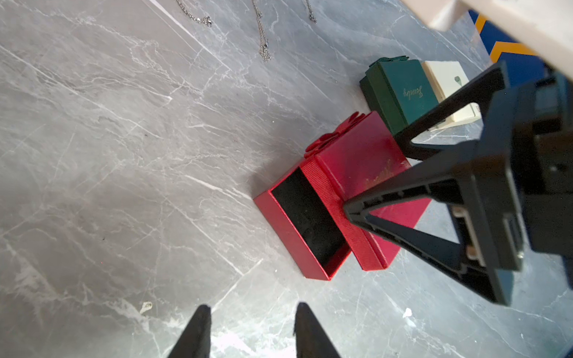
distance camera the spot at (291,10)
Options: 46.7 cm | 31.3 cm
31.3 cm
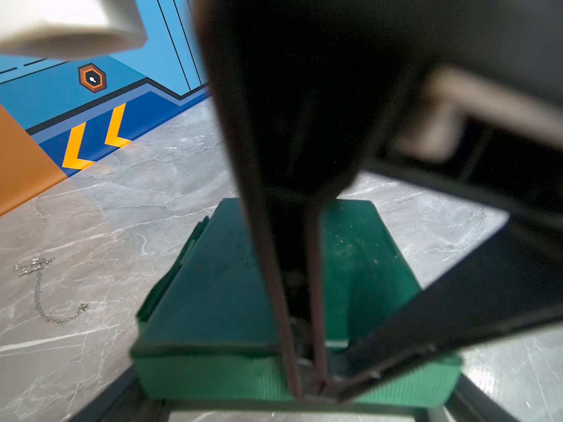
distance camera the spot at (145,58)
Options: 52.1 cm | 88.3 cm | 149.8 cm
52.1 cm
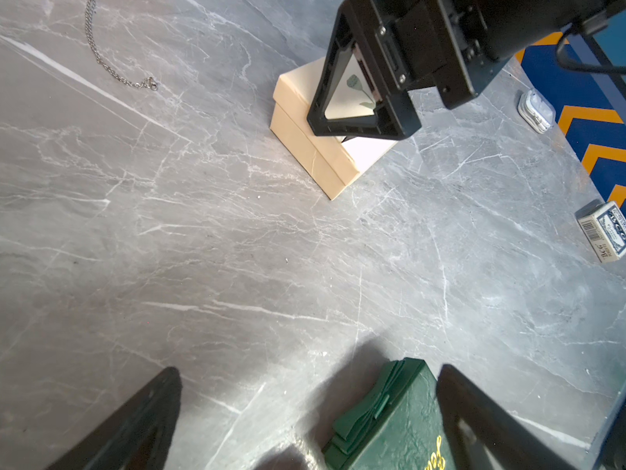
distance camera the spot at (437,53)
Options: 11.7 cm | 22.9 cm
11.7 cm
